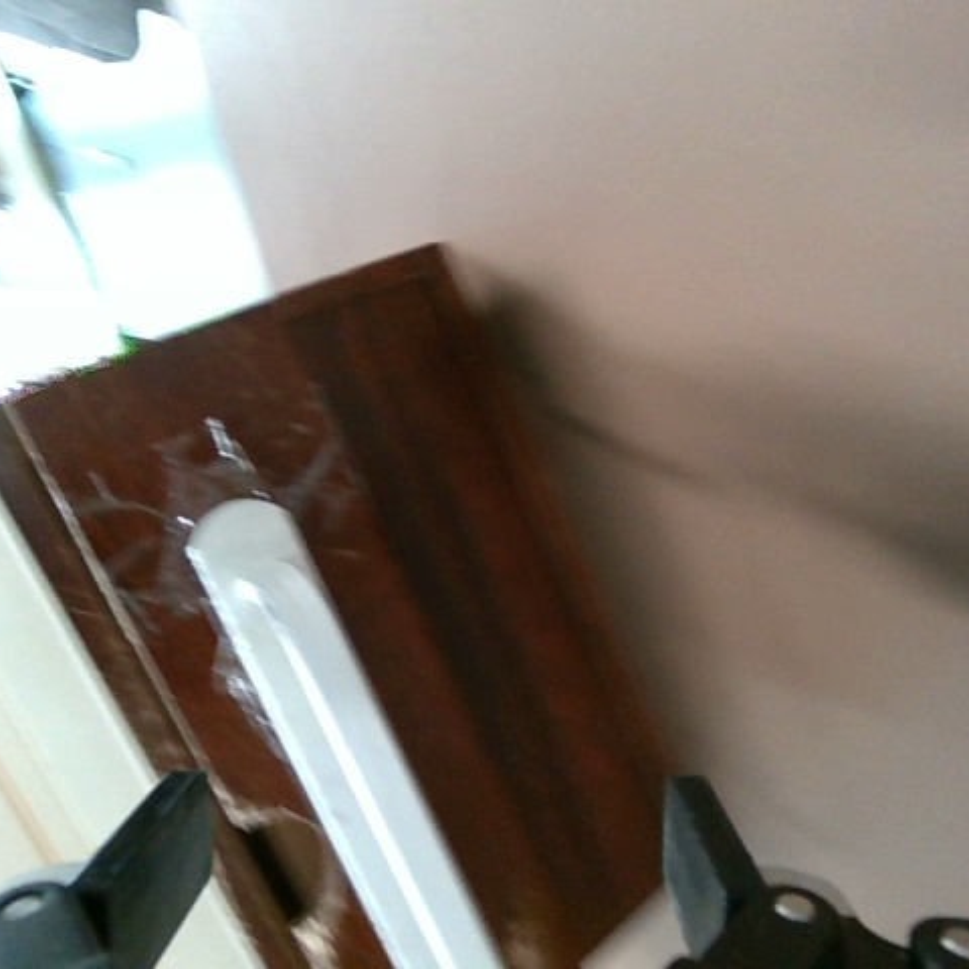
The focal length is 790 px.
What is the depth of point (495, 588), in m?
0.383
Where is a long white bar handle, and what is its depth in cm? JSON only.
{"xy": [303, 667], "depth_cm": 28.6}
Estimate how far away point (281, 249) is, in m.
0.545
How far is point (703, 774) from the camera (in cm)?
40.4
